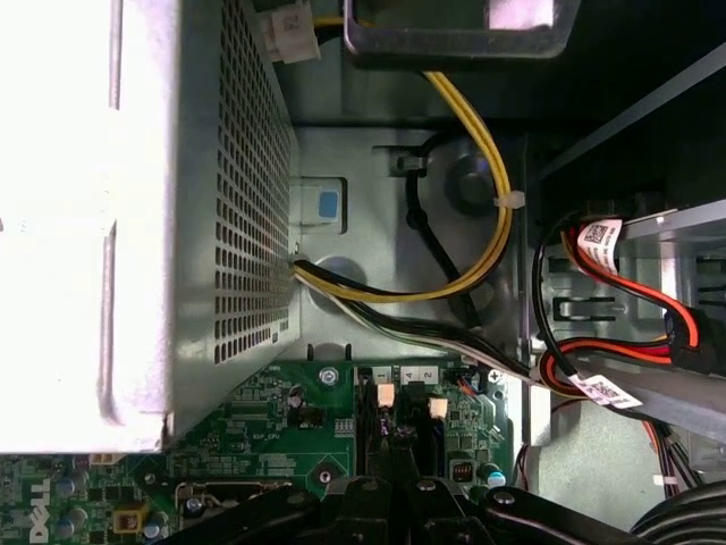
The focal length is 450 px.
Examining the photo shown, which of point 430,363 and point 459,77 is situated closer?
point 459,77

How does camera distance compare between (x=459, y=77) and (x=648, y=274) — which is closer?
(x=459, y=77)

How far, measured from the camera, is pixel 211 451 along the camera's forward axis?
0.19 metres

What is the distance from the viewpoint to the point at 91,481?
191mm

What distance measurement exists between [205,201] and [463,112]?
88 mm

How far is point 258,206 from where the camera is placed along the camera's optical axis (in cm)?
11.2

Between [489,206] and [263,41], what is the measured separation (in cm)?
13.2

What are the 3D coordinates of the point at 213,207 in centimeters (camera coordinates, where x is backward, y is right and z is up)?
(-7.3, -2.4, 1.2)

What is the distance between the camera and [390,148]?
212mm

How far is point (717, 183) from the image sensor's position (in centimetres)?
10.8

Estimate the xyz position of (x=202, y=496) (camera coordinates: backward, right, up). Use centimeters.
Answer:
(-18.8, -6.7, -9.2)

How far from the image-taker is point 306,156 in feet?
0.69

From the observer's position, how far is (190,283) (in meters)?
0.06

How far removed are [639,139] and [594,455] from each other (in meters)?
0.15

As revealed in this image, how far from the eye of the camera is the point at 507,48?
61 millimetres

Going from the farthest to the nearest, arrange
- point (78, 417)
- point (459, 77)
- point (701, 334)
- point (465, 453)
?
point (465, 453)
point (459, 77)
point (701, 334)
point (78, 417)

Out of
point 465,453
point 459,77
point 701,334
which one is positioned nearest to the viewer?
point 701,334

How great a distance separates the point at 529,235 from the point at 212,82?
0.17m

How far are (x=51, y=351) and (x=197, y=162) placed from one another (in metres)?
0.03

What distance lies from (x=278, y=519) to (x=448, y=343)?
0.12m

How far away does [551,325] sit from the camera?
0.673 feet

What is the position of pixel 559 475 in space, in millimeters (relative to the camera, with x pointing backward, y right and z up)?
(-212, 94, -93)

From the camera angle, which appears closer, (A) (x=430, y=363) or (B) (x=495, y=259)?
(B) (x=495, y=259)
